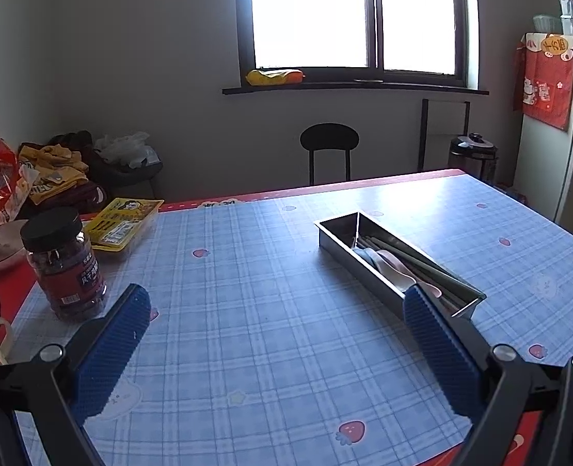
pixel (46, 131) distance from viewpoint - 963 mm
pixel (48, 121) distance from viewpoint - 975 mm
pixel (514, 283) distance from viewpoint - 405 mm
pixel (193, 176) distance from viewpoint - 1388 mm
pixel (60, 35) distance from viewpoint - 932 mm
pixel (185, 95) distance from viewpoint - 1228 mm
